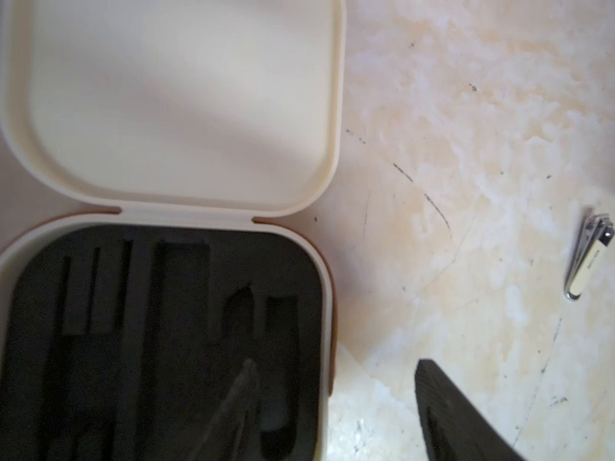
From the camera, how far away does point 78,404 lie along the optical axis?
0.10m

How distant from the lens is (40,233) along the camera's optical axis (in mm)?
98

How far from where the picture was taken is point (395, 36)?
13.7 cm

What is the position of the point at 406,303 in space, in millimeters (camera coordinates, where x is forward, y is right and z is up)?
(129, 51, -35)

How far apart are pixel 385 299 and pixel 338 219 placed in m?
0.04

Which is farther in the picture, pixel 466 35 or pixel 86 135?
pixel 466 35

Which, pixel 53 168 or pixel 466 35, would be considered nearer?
pixel 53 168

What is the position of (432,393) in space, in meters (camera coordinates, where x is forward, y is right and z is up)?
(0.076, 0.039, -0.047)

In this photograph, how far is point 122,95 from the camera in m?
0.11

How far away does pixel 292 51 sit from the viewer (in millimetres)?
124

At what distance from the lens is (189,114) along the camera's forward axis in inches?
4.41

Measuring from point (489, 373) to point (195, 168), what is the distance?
0.18 metres

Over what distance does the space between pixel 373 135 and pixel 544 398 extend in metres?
0.18

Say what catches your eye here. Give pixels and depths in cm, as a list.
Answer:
- small clipper (589, 260): 14.7 cm
- black tray (154, 339): 10.0 cm
- cream case (328, 299): 11.0 cm

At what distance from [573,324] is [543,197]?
0.08m

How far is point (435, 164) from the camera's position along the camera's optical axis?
137 mm

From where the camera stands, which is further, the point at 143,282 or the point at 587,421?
the point at 587,421

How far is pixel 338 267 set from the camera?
0.12 meters
